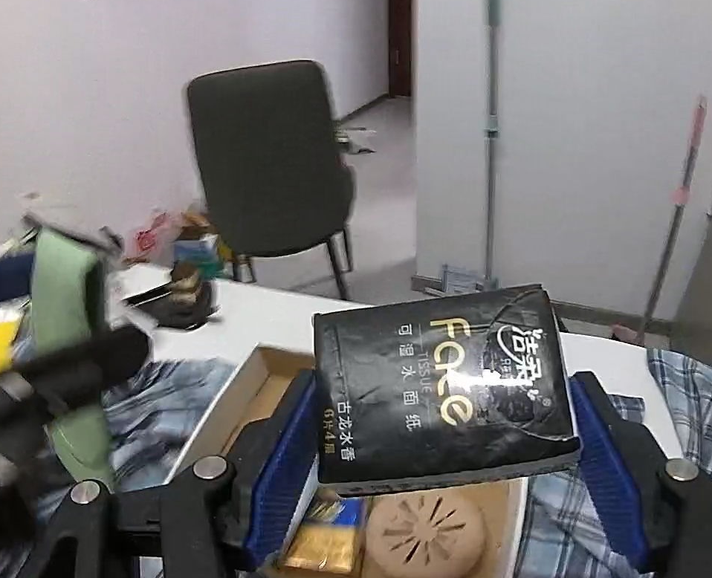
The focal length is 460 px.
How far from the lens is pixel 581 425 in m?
0.09

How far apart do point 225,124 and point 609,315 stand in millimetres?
1333

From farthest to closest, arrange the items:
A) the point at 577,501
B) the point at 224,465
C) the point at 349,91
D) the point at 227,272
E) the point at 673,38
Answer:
the point at 349,91 → the point at 227,272 → the point at 673,38 → the point at 577,501 → the point at 224,465

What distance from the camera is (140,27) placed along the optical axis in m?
1.60

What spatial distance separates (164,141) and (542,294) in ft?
7.24

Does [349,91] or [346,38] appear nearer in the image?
[346,38]

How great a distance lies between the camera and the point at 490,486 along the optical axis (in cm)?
31.2

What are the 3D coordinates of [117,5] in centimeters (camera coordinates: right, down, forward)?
(-106.3, -112.2, 144.3)

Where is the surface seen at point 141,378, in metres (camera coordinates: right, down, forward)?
(-0.216, 0.089, 0.414)

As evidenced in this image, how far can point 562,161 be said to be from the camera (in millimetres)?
1188

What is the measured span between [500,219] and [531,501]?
3.953 feet

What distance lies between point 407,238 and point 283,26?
159.5cm

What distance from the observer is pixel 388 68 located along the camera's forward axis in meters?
3.88

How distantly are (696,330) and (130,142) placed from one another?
7.411 ft

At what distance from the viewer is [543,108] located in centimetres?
112.7

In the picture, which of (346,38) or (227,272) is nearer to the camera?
(227,272)

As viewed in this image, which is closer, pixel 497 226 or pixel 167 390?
pixel 167 390

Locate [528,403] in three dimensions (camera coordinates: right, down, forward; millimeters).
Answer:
(39, 27, 99)

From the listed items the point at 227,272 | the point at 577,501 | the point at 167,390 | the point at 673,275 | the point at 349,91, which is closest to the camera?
the point at 577,501

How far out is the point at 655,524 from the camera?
57 millimetres

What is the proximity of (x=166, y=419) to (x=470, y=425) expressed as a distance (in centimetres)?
34.6

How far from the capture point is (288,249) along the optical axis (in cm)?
127.9

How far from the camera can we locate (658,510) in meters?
0.06
